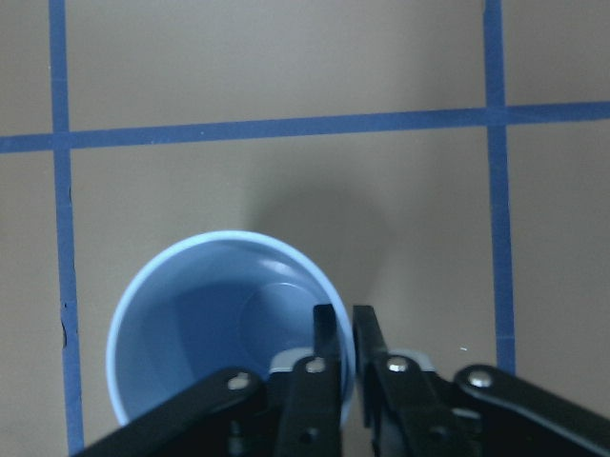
(1) What is the distance between the camera and the point at (231, 133) in cm?
Solution: 24.0
(2) the depth at the point at (180, 72) in cm?
Solution: 24.4
(3) Tell me the distance from the viewpoint to the pale blue cup at pixel (200, 333). (in cm)
Solution: 19.3
